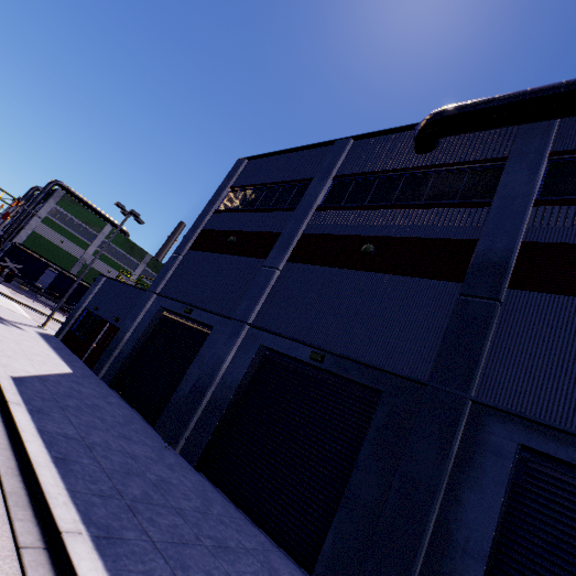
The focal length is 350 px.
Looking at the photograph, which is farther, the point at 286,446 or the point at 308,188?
the point at 308,188

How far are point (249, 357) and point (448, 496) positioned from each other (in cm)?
735

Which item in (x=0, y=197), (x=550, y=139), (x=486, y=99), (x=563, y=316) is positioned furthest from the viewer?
(x=0, y=197)

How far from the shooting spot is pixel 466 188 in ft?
37.3

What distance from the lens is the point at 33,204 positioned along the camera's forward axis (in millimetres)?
50279

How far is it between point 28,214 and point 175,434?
172 ft

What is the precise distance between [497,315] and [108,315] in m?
20.3

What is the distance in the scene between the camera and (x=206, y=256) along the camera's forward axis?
726 inches

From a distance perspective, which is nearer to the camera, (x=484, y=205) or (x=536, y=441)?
(x=536, y=441)

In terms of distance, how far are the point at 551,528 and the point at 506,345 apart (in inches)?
138

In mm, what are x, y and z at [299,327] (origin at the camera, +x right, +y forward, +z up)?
(388, 12090, -1342)

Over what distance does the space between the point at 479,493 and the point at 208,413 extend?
8.41 metres

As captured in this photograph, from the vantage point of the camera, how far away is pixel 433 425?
7932 millimetres

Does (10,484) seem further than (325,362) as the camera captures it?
No

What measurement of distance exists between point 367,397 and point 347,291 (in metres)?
3.51

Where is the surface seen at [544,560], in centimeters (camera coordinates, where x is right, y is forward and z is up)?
(455, 630, -481)

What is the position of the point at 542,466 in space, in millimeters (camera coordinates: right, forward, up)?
(5028, 6975, -3513)

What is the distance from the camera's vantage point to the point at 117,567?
4884 millimetres

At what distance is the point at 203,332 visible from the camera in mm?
15613

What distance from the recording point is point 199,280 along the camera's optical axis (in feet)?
57.4

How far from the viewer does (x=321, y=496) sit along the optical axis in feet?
29.7

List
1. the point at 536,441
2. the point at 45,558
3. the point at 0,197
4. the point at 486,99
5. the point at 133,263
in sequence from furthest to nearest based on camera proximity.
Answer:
1. the point at 133,263
2. the point at 0,197
3. the point at 486,99
4. the point at 536,441
5. the point at 45,558

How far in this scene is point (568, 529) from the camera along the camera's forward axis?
6320 mm
